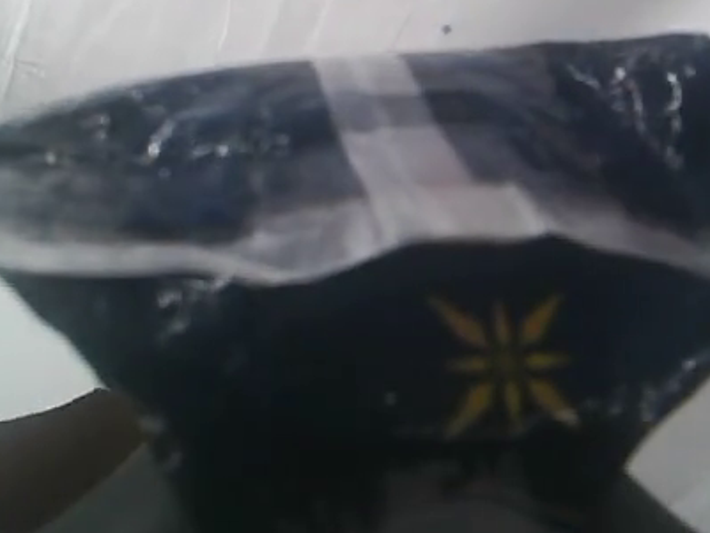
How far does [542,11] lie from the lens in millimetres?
629

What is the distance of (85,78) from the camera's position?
949 millimetres

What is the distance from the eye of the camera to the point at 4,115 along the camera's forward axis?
41.18 inches

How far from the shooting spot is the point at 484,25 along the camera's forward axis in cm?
66.3

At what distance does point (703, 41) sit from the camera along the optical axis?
57.5 centimetres

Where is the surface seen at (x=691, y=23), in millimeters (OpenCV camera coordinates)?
(228, -164, 574)

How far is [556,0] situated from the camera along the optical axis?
2.037 ft

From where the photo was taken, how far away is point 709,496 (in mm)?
675

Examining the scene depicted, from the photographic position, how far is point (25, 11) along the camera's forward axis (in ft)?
3.173
